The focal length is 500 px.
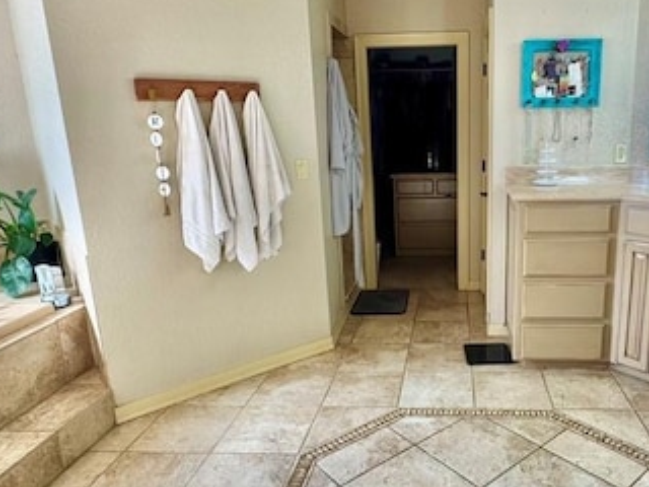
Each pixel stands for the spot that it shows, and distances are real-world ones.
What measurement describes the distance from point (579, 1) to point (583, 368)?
84.2 inches

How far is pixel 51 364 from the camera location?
8.59 ft

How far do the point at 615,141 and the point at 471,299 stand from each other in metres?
1.70

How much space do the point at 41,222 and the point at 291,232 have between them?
1.33 meters

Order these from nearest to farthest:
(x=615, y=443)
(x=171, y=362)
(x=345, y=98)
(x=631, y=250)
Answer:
1. (x=615, y=443)
2. (x=631, y=250)
3. (x=171, y=362)
4. (x=345, y=98)

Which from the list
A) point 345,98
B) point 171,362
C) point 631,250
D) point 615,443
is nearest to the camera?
point 615,443

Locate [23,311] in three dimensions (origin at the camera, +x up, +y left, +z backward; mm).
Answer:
(-312, 1317, -2647)

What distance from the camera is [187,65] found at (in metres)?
2.63

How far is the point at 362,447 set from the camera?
226cm

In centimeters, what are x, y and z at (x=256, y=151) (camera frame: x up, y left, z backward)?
(48, 30, -273)

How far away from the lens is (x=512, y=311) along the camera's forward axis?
2939 mm

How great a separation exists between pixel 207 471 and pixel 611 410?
6.16 feet

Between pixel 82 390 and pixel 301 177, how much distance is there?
1505 millimetres

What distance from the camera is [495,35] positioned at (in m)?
2.87

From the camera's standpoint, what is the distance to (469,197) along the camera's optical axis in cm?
402

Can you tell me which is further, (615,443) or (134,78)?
(134,78)

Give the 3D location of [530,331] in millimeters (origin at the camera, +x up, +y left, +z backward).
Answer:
(-503, -1193, -2681)

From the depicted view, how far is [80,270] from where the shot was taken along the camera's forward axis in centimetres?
271

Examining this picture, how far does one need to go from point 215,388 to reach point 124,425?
454 millimetres

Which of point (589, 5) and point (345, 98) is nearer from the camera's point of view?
point (589, 5)

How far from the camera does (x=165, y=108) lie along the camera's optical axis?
261 centimetres

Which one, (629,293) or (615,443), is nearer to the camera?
(615,443)

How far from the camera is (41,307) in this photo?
2.69 metres
